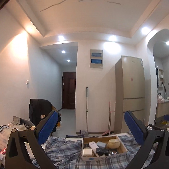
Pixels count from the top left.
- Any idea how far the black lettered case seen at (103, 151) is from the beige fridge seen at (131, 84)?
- 4.3 ft
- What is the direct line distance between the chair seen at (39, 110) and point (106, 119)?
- 4.8 ft
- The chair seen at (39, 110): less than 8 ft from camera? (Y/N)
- Y
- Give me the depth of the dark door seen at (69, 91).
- 14.7 ft
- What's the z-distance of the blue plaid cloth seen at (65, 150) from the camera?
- 1.1 ft
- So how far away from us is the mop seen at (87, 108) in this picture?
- 5.8 ft
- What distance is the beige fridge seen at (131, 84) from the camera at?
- 4.2 ft
